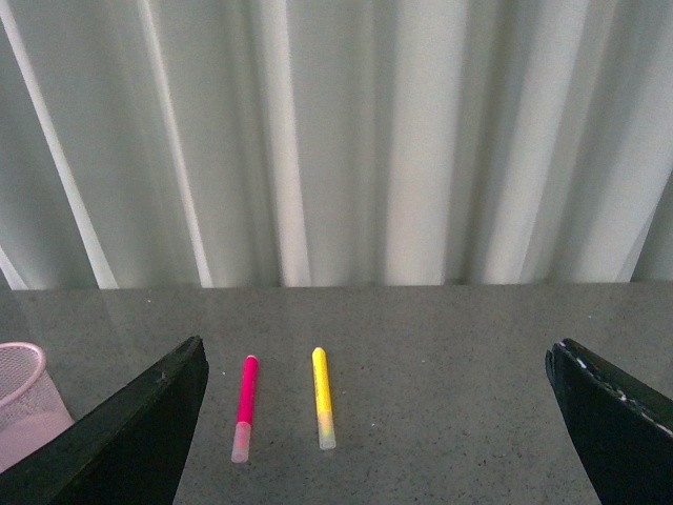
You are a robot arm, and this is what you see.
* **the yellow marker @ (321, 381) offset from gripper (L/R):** 2.7 cm to the left
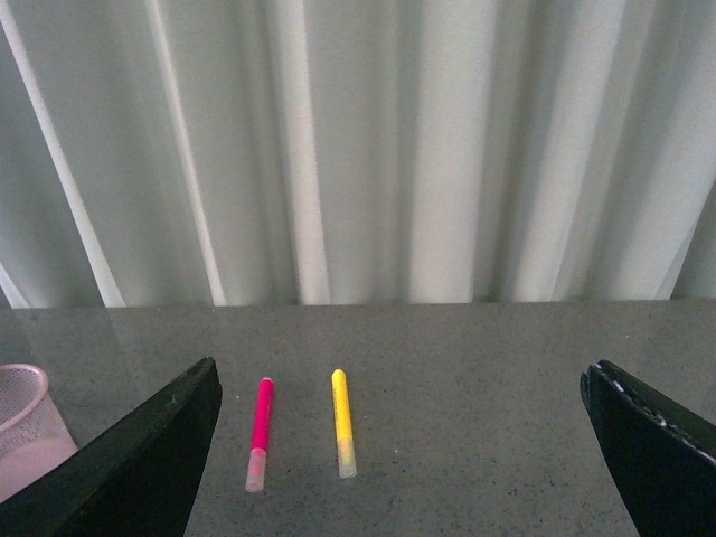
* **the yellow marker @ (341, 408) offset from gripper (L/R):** 2.6 cm to the left
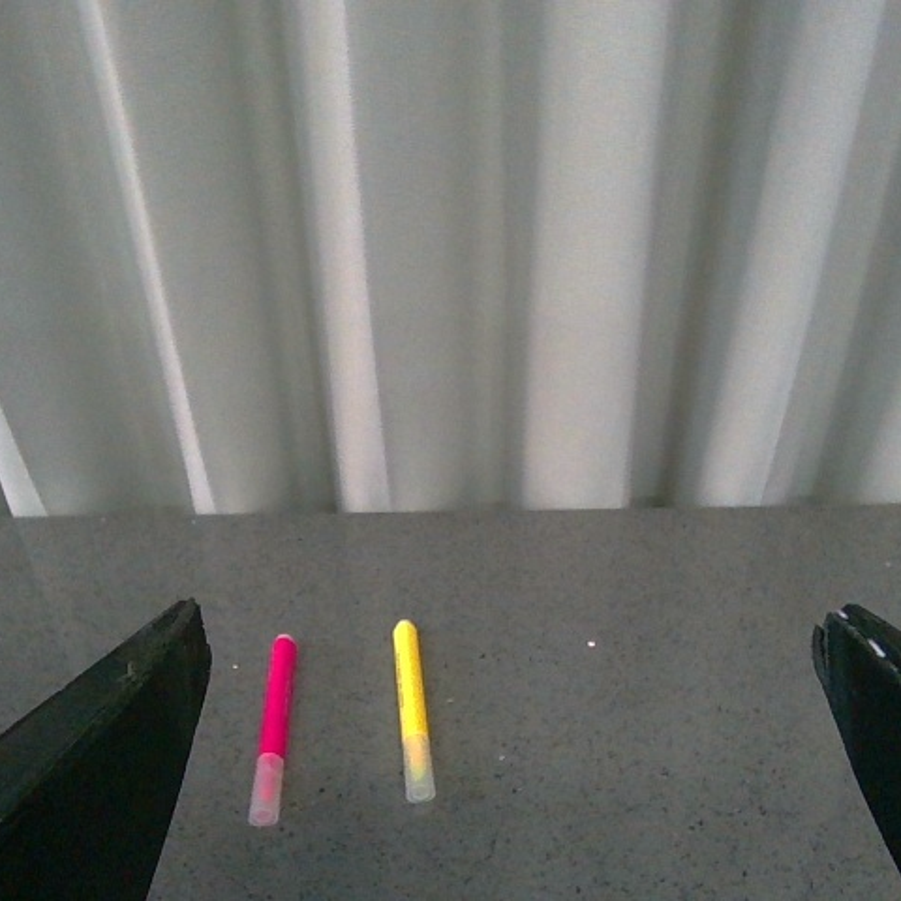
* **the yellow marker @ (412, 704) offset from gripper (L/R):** 2.6 cm to the left
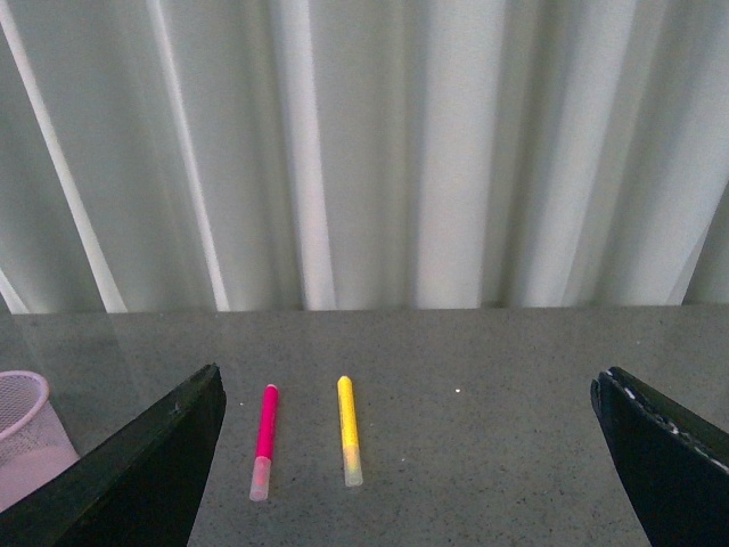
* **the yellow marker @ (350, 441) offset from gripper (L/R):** 2.3 cm to the left
